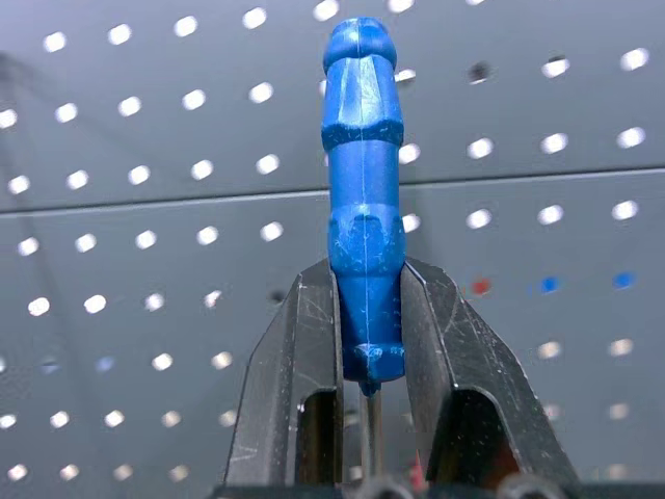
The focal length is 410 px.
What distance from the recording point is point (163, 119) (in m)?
0.150

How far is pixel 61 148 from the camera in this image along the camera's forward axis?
0.156m

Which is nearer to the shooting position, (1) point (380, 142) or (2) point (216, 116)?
(1) point (380, 142)

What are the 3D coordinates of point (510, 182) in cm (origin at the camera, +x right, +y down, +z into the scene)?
(6.3, -2.4, 14.3)

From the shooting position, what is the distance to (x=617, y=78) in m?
0.135

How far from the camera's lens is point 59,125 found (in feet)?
0.508

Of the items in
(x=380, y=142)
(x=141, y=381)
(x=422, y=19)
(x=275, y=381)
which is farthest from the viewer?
(x=141, y=381)

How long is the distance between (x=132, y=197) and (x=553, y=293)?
160 millimetres

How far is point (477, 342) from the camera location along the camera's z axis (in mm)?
67

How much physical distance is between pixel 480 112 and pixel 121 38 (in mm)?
132

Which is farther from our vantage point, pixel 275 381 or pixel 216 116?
pixel 216 116

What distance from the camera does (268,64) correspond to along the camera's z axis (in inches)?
5.69

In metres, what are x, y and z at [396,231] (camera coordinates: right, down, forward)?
(0.014, -0.004, 0.092)

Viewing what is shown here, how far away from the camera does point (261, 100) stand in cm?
14.6

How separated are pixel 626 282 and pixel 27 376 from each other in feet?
0.773

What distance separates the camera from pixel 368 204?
91 millimetres

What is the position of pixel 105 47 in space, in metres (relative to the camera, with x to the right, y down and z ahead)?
(-0.084, -0.075, 0.150)

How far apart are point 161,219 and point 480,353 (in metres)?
0.129

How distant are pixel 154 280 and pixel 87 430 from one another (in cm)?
7.0

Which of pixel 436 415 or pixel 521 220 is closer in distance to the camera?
pixel 436 415

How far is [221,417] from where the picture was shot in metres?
0.158

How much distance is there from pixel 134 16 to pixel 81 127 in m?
0.046

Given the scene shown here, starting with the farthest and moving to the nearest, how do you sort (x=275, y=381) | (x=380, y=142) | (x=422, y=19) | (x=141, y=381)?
(x=141, y=381) > (x=422, y=19) > (x=380, y=142) > (x=275, y=381)
